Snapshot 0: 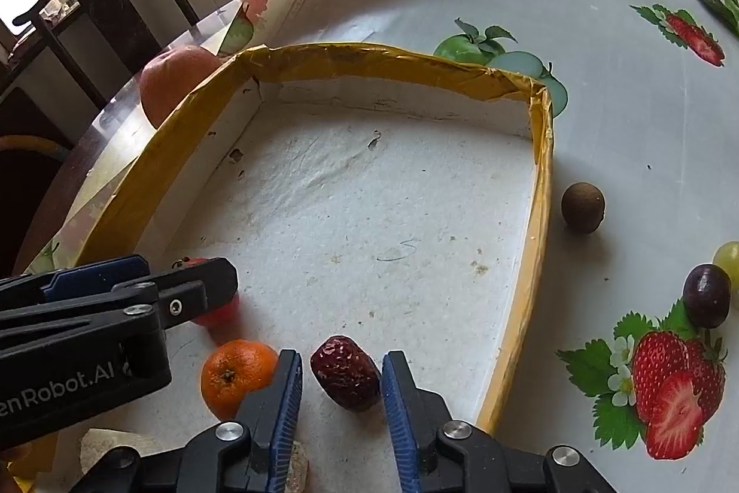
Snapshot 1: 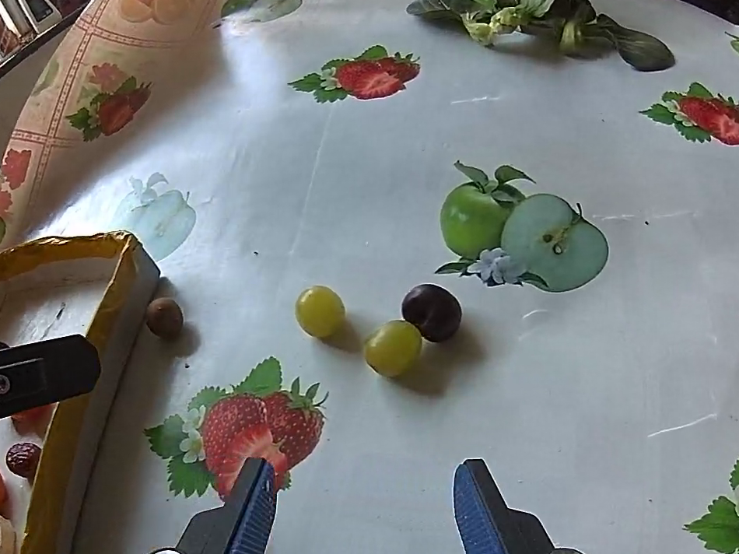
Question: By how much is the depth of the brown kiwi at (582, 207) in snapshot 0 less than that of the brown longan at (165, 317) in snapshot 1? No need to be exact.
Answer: 5 in

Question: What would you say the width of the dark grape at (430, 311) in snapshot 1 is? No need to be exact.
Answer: ~1 in

